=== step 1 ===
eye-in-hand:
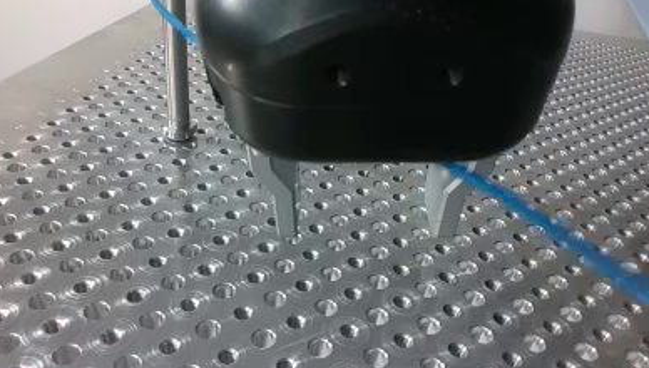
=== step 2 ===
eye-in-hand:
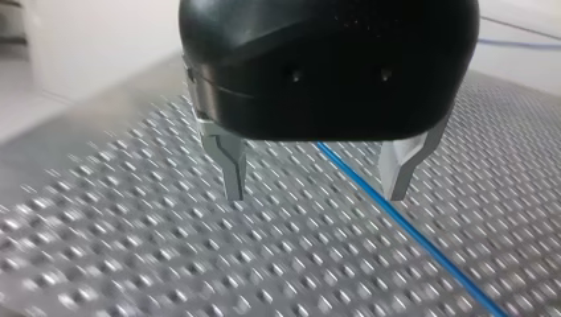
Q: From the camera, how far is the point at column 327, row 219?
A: Roughly 27.9 cm
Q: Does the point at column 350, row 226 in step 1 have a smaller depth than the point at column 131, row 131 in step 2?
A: Yes
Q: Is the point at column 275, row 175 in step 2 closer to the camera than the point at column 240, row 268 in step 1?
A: No
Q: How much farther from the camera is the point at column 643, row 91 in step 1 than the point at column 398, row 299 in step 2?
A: 25.7 cm
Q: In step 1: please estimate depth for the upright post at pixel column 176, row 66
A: Roughly 27.6 cm
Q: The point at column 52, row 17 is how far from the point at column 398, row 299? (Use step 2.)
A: Roughly 159.4 cm
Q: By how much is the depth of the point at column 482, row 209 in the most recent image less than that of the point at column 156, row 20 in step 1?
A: 16.3 cm
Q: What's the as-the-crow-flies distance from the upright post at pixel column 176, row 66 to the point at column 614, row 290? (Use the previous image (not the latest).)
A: Roughly 24.2 cm
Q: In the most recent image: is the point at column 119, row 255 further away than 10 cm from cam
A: Yes
